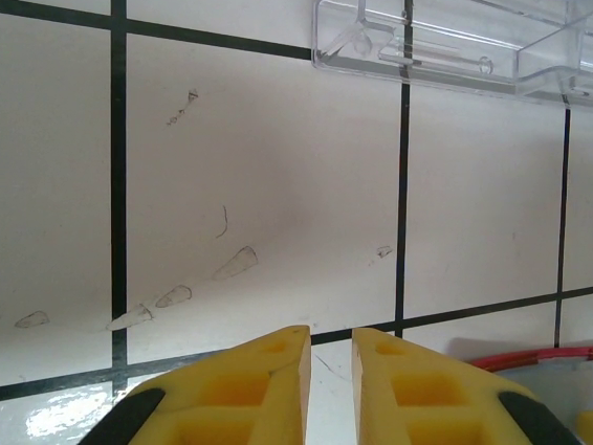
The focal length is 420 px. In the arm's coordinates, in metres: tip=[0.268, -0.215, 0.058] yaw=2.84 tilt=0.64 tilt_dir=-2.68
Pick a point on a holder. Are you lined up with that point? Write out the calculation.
Holder: pixel (564, 361)
Going straight down, the gripper lands at: (259, 294)
Error right in the image ≈ 0.158 m
Error up in the image ≈ -0.054 m
Image right, in the arm's axes = (cos(yaw), sin(yaw)) = (cos(2.84), sin(2.84)) = (-0.955, 0.297)
Image up, in the arm's axes = (-sin(yaw), cos(yaw)) = (-0.297, -0.955)
Move = error right × image right + error up × image up = 0.158 × (-0.955, 0.297) + (-0.054) × (-0.297, -0.955) = (-0.135, 0.098) m
Target = tip + move = (0.268, -0.215) + (-0.135, 0.098) = (0.133, -0.117) m
Length of the move = √((-0.135)² + 0.098²) = 0.167 m
Lined up (within 0.02 m)? 0.167 ≥ 0.02, so no
